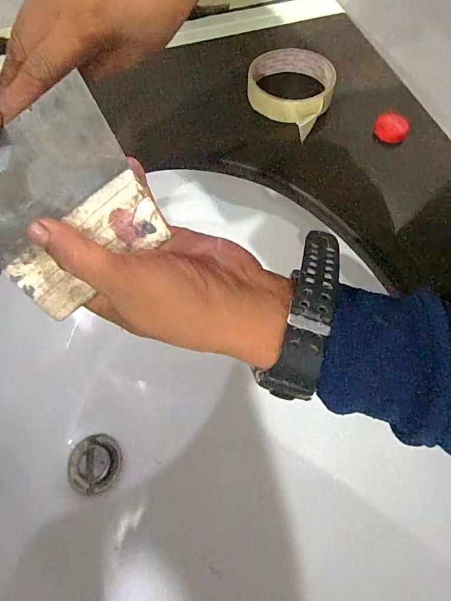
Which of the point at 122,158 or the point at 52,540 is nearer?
the point at 122,158

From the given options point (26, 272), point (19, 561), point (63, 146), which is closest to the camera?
point (63, 146)

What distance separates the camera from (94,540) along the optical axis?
1.343 ft

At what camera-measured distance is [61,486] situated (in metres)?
0.427

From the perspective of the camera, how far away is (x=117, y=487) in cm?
43.6

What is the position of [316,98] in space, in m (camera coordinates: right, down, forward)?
(0.084, -0.189, 0.341)

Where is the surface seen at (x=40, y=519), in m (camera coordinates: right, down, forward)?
(-0.171, 0.196, 0.407)

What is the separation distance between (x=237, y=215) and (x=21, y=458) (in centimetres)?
32.7

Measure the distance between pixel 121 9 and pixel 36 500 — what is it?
1.403 feet

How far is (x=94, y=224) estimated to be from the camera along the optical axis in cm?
21.6

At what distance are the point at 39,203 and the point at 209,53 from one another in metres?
0.309

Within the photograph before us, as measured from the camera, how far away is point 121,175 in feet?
0.682

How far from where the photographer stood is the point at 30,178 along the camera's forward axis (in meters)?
0.207

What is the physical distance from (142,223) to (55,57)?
0.108 m

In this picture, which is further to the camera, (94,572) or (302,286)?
(94,572)

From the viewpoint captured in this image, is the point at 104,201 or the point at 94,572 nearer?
the point at 104,201

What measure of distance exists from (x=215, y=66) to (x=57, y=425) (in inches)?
16.64

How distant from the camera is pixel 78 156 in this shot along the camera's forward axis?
204 mm

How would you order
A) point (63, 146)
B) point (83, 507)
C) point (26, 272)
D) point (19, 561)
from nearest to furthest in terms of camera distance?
point (63, 146) < point (26, 272) < point (19, 561) < point (83, 507)

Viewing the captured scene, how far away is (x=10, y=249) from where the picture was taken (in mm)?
219

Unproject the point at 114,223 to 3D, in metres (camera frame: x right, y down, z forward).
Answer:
(-0.062, -0.044, 0.216)

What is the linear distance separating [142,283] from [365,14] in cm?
54.6

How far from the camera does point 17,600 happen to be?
1.193 ft
